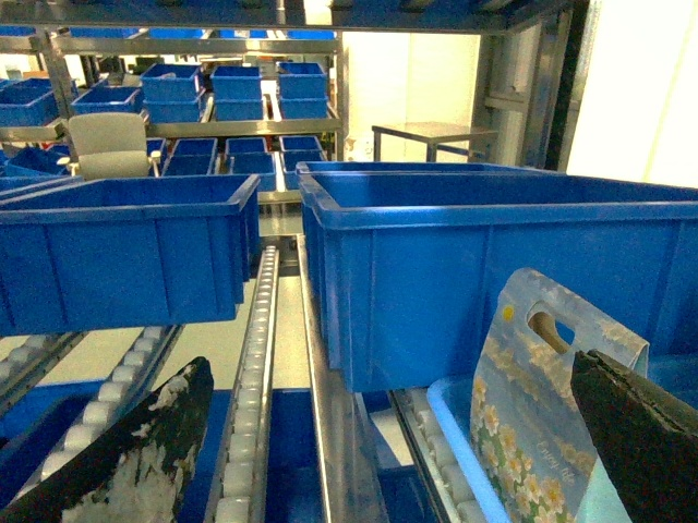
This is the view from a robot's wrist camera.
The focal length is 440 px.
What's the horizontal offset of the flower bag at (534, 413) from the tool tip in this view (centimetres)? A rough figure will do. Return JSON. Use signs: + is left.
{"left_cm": -10}
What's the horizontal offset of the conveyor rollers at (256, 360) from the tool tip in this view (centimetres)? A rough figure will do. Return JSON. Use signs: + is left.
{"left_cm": 13}
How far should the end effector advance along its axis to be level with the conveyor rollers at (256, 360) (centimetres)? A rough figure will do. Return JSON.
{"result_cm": 32}
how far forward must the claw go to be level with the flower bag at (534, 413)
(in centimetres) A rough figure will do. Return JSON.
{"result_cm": 11}
